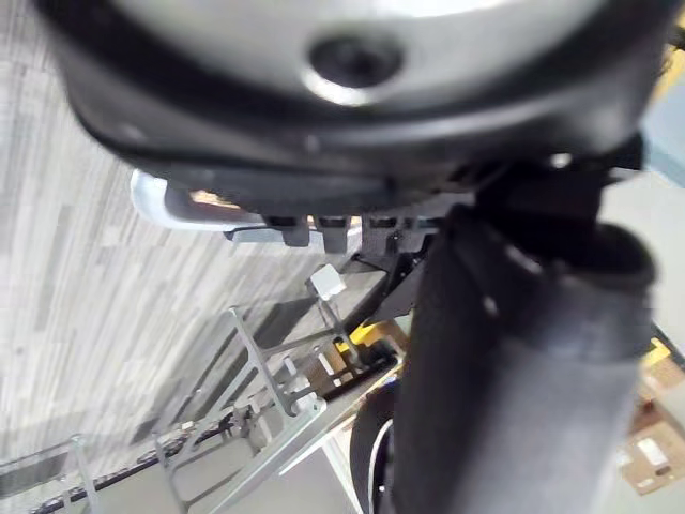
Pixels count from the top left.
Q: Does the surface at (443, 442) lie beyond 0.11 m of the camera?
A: No.
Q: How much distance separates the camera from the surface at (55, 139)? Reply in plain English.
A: Approximately 0.74 m.
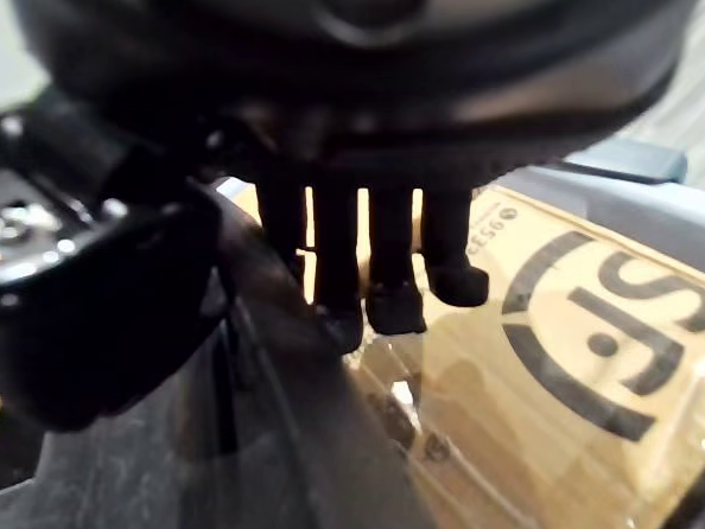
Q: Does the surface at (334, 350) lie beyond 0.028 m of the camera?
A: Yes.
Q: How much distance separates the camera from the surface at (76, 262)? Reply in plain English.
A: Approximately 0.04 m.
